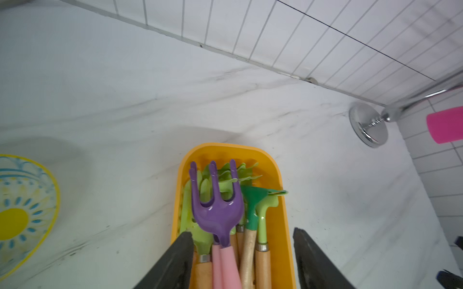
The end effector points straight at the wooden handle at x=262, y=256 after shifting 0.035 metres to the right and 0.152 metres down.
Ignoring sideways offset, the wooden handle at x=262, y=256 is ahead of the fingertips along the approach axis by 0.079 metres.
